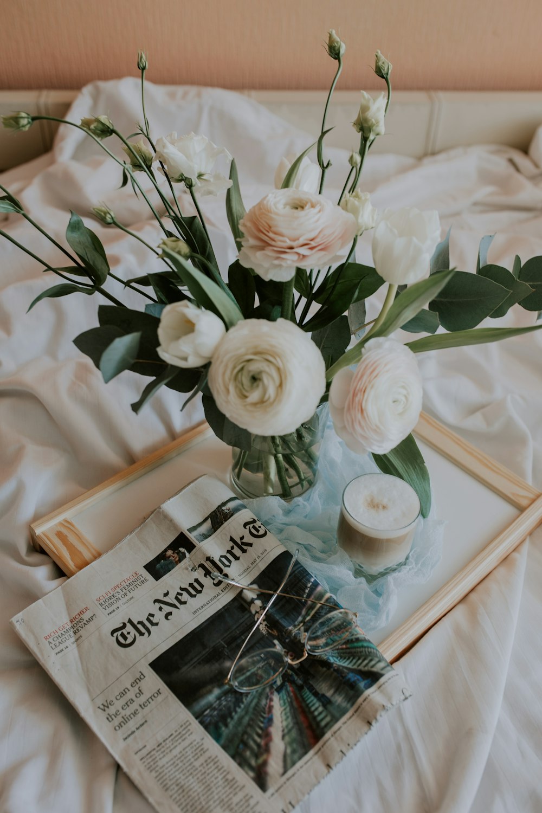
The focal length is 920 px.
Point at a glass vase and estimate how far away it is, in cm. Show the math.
Position in the image: (279, 461)
Edges: (235, 490), (327, 422)
Size in pixels = √((327 - 235)² + (490 - 422)²) = 114 px
Physical size ≈ 11.9 cm
Distance = focal length × physical size / size in pixels = 920 × 11.9 / 114 = 96.0 cm
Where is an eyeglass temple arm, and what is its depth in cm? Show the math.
Position in the image: (272, 591)
Edges: (212, 576), (337, 607)
Size in pixels = √((337 - 212)² + (607 - 576)²) = 129 px
Physical size ≈ 12.5 cm
Distance = focal length × physical size / size in pixels = 920 × 12.5 / 129 = 89.1 cm
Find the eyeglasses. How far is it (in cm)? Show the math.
Position in the image: (277, 656)
Edges: (225, 681), (350, 611)
Size in pixels = √((350 - 225)² + (681 - 611)²) = 143 px
Physical size ≈ 13.2 cm
Distance = focal length × physical size / size in pixels = 920 × 13.2 / 143 = 84.9 cm
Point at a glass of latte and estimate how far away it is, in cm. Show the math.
Position in the image: (377, 522)
Edges: (369, 579), (384, 474)
Size in pixels = √((384 - 369)² + (579 - 474)²) = 106 px
Physical size ≈ 10.2 cm
Distance = focal length × physical size / size in pixels = 920 × 10.2 / 106 = 88.5 cm
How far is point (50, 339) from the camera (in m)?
1.196
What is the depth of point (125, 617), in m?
0.874
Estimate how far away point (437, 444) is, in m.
1.087
